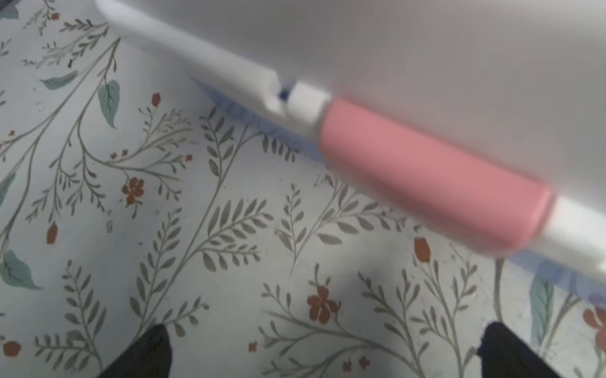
[INFO] distance camera to the surface at (568, 286) (millimeters): 129
[INFO] closest to lens, the surface at (385, 282) or the surface at (134, 59): surface at (385, 282)
[INFO] depth of the surface at (84, 334) (millimeters): 175
[INFO] viewer distance to the surface at (7, 193) (millimeters): 209
[INFO] distance between the surface at (174, 372) and the surface at (438, 278) (millimeters): 117
